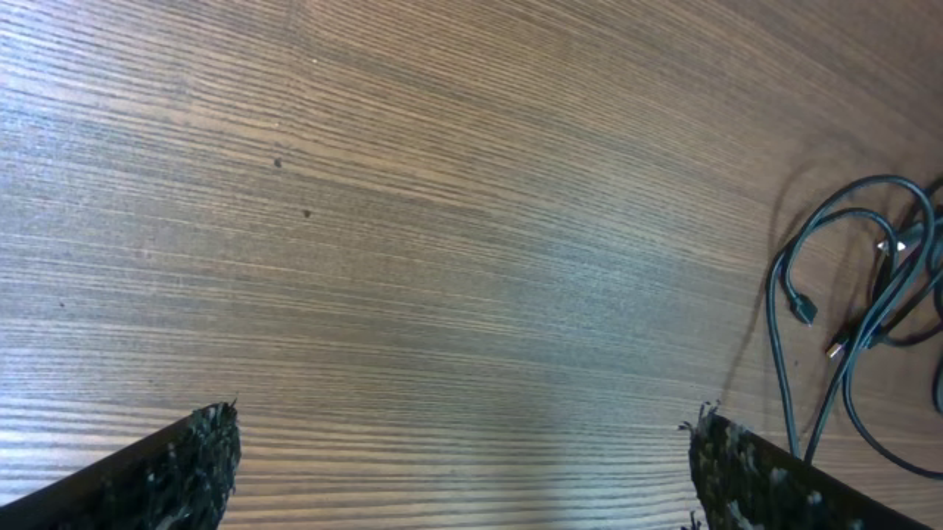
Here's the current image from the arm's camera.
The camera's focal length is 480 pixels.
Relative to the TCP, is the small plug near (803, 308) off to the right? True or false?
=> true
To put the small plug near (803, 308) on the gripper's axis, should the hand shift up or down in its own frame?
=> down
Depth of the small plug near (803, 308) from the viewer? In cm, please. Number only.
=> 35.9
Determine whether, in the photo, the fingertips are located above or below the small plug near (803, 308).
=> below
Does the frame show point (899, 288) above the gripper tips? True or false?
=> true
